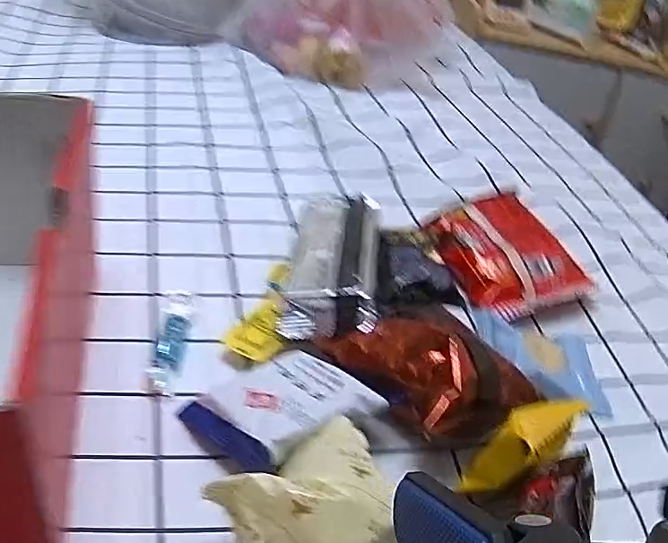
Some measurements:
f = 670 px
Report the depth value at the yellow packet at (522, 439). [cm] 26.9 cm.
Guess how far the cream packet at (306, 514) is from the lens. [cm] 22.1 cm.
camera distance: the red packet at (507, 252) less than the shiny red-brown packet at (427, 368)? Nope.
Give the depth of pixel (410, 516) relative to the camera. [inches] 4.9 in.
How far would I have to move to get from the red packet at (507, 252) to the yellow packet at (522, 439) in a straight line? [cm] 18.0 cm.
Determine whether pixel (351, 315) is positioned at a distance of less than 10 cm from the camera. Nope.
